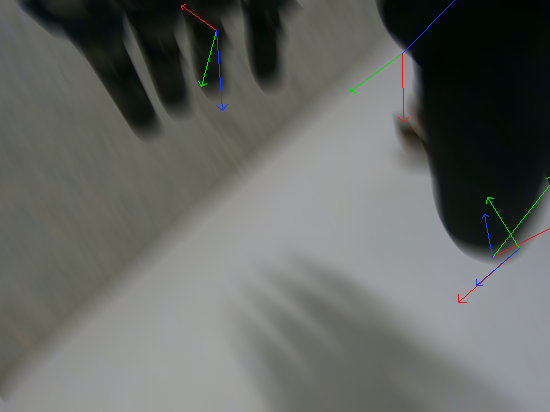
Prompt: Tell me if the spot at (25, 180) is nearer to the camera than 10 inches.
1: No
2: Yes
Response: 1: No

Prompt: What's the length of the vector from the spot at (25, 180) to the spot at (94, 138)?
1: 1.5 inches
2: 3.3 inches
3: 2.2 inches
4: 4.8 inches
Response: 4: 4.8 inches

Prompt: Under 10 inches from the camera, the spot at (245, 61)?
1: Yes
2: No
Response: 2: No

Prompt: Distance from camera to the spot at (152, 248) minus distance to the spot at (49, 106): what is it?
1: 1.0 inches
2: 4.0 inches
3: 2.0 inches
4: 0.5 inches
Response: 2: 4.0 inches

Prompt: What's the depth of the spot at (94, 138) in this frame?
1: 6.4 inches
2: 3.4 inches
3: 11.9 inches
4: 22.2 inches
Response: 4: 22.2 inches

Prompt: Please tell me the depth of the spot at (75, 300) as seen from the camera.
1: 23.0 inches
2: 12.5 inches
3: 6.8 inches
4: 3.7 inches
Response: 1: 23.0 inches

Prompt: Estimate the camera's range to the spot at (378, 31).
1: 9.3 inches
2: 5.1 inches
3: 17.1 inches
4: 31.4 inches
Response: 4: 31.4 inches

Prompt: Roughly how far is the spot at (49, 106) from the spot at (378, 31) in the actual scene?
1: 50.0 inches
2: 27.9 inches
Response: 2: 27.9 inches

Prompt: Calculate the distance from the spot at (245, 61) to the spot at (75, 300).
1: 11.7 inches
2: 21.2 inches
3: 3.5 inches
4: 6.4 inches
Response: 2: 21.2 inches

